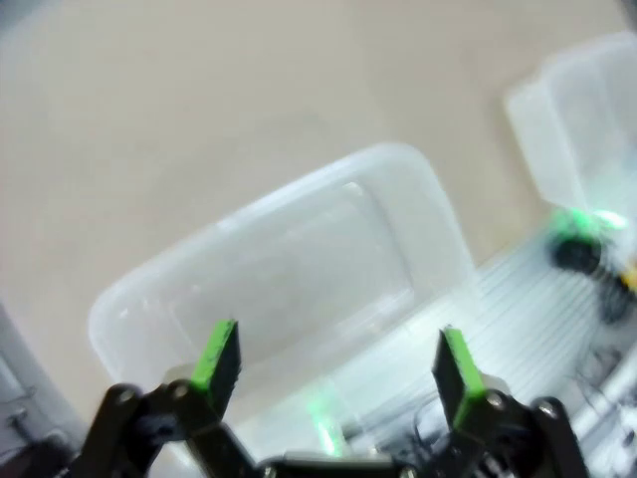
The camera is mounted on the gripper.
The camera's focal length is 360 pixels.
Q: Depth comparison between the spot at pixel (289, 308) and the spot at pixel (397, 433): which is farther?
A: spot at pixel (397, 433)
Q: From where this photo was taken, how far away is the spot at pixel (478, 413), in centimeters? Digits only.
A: 8.9
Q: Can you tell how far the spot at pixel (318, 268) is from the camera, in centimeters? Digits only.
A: 39.4
